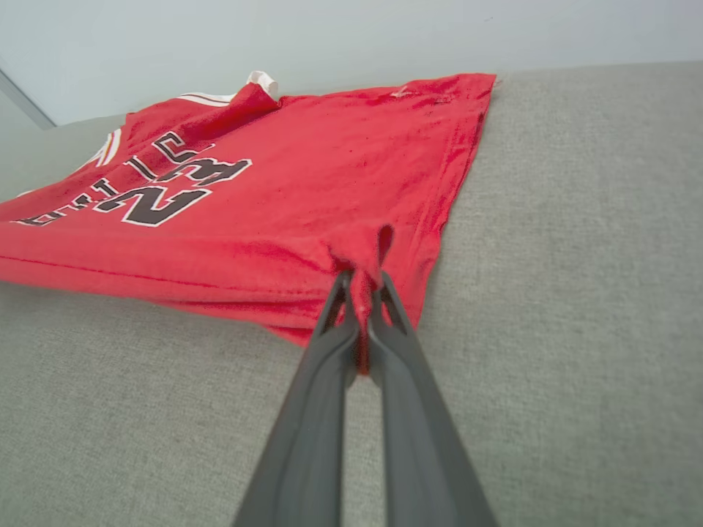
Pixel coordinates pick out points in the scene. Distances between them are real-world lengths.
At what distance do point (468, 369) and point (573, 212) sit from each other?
112 mm

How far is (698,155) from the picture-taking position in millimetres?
207

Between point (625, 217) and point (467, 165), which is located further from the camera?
point (467, 165)

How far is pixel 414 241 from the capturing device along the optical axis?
0.20 meters

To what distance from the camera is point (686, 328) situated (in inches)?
5.94

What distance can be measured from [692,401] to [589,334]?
0.04m

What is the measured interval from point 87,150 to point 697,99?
627mm

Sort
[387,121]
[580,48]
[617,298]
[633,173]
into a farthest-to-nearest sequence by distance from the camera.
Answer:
[580,48] → [387,121] → [633,173] → [617,298]

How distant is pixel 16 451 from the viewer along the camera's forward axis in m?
0.21

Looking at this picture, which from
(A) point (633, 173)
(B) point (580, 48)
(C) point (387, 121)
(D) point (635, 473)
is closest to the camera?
(D) point (635, 473)

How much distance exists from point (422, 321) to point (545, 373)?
5.9 cm

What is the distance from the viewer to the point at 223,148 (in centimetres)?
33.0

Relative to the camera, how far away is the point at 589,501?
0.13 m

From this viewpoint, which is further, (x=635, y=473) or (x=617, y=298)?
(x=617, y=298)

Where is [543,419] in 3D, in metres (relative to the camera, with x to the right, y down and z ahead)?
(0.080, 0.065, 0.146)

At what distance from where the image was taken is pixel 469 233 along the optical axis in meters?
0.21

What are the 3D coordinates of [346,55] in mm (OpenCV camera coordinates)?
(-8, -314, 535)

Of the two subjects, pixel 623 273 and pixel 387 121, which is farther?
pixel 387 121

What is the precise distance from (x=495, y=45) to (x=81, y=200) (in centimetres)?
51.2

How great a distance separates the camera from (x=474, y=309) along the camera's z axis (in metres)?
0.18

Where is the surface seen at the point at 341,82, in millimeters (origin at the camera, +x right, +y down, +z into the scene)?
(-15, -289, 567)

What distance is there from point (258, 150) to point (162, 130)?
0.411 ft

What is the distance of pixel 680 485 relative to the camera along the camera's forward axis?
0.405 ft
